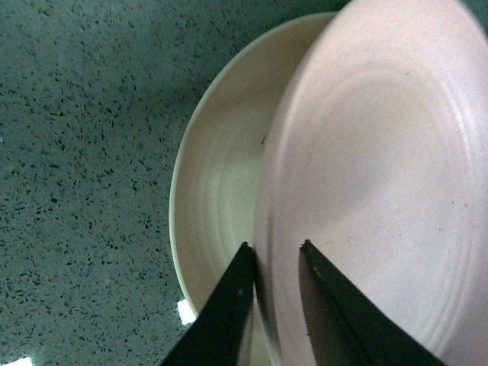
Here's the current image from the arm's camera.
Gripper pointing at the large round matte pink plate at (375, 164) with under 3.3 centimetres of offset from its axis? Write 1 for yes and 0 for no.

0

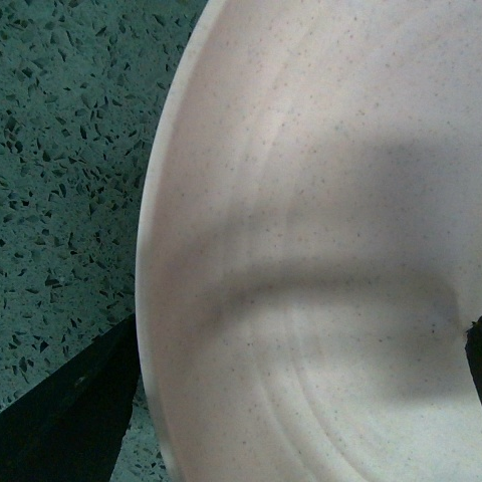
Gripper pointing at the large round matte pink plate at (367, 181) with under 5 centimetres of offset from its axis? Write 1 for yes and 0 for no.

1

